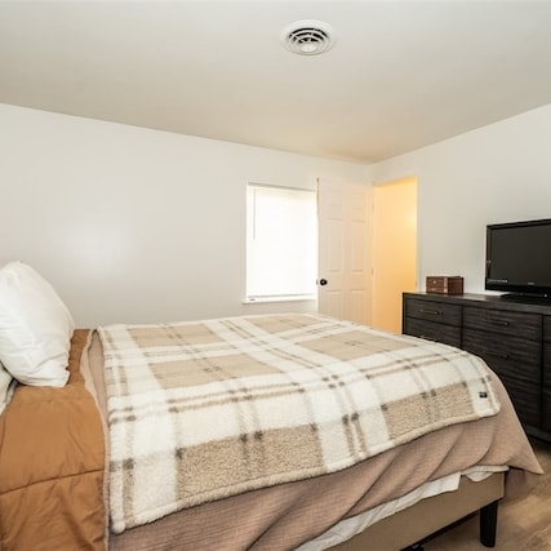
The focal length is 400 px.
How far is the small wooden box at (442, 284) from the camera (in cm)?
361.7
